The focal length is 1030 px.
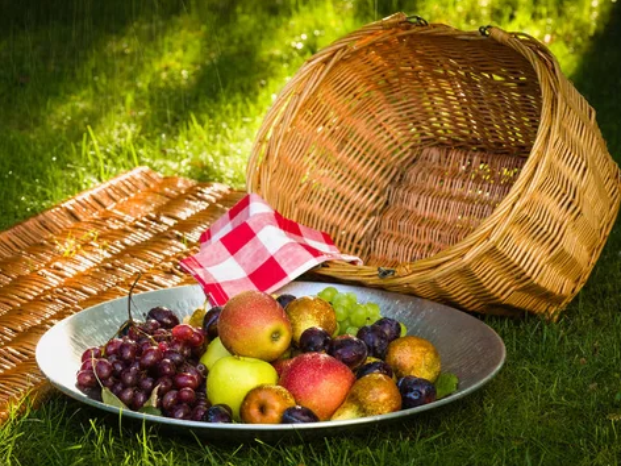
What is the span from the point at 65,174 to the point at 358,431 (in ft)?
6.81

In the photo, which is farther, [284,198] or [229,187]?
[229,187]

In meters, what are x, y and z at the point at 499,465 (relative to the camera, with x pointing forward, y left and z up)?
(1.86, -0.34, -0.41)

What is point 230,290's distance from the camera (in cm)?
247

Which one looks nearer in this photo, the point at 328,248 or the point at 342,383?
the point at 342,383

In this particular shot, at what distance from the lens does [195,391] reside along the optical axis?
1930 mm

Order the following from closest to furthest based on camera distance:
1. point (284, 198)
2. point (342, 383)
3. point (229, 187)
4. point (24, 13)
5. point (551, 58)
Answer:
1. point (342, 383)
2. point (551, 58)
3. point (284, 198)
4. point (229, 187)
5. point (24, 13)

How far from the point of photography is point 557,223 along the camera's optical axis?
234 centimetres

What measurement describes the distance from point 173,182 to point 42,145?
727 millimetres

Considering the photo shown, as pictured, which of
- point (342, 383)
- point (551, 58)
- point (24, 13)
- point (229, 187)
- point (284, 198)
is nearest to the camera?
point (342, 383)

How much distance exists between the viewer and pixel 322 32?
4.78 metres

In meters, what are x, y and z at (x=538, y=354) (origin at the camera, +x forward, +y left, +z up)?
(2.34, -0.51, -0.27)

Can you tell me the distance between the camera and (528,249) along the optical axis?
232 centimetres

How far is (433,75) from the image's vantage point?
117 inches

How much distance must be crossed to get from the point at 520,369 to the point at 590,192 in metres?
0.47

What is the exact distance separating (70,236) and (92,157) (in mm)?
854

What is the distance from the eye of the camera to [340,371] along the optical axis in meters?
1.90

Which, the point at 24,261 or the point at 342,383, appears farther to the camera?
the point at 24,261

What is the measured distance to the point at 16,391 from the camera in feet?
7.05

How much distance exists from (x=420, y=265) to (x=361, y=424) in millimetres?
614

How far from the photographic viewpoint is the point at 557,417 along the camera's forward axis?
6.78 ft

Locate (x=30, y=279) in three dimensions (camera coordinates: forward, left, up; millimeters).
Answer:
(2757, 751, -126)

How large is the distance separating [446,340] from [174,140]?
2075 millimetres
